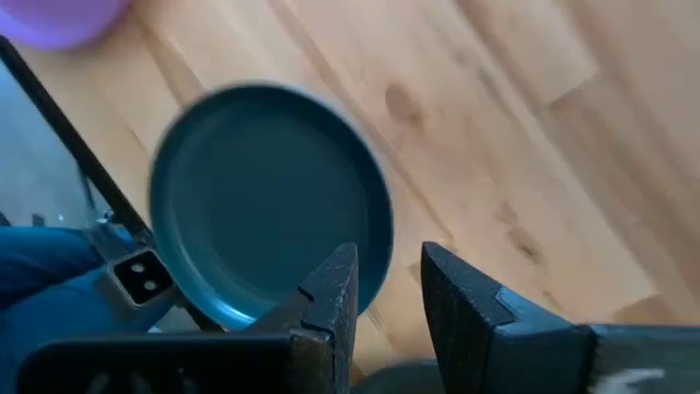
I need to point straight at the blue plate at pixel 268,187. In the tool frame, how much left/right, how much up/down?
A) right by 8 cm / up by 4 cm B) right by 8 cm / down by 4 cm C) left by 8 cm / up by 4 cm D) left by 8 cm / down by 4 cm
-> D
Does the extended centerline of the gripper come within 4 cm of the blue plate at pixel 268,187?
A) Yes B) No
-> B
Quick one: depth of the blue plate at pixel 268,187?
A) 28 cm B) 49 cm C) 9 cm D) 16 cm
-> A
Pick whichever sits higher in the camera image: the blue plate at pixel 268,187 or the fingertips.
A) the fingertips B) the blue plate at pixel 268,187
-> B
